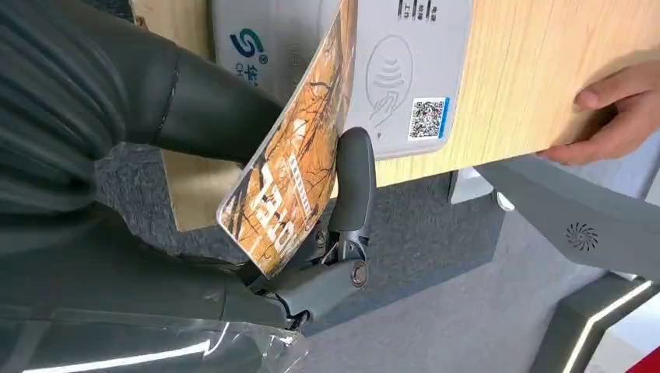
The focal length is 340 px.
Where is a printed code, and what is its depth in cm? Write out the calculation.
Pixel: (427, 118)
Opposite edges: (425, 139), (430, 99)
Size in pixels = sqrt((430 - 425)^2 + (139 - 99)^2) = 40 px
Real size ≈ 2.0 cm
Depth = focal length * real size / size in pixels = 340 * 2.0 / 40 = 17.0 cm
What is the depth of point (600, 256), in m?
0.992
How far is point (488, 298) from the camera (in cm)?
205.6
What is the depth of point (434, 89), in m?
0.166
